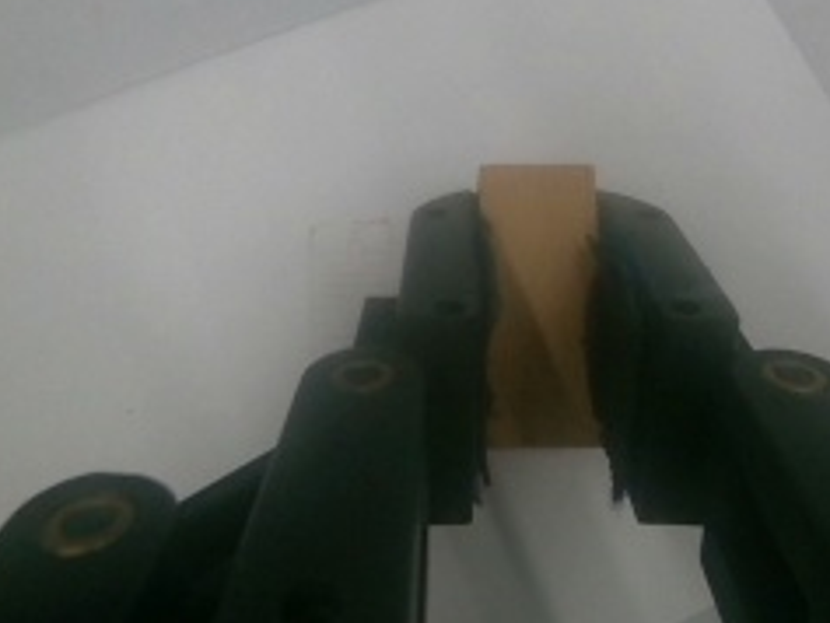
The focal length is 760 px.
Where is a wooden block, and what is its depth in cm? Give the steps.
Location: (537, 197)
Endpoints: (539, 166), (539, 446)
Size in pixels = 446 − 166 = 280 px
True size ≈ 3.4 cm
Distance = focal length × true size ÷ size in pixels = 760 × 3.4 ÷ 280 = 9.2 cm
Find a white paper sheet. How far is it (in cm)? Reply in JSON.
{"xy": [110, 267], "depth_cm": 11.4}
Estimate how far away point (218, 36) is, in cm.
12.7
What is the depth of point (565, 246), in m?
0.094
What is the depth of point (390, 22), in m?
0.129
